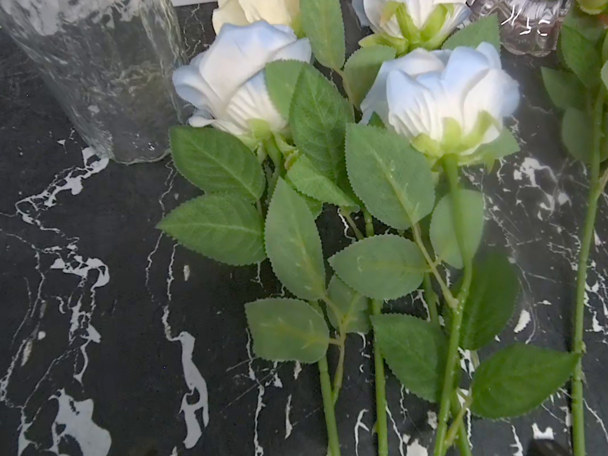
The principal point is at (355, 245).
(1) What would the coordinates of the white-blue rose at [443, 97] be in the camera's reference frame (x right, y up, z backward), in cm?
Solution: [5.0, 6.9, -19.6]
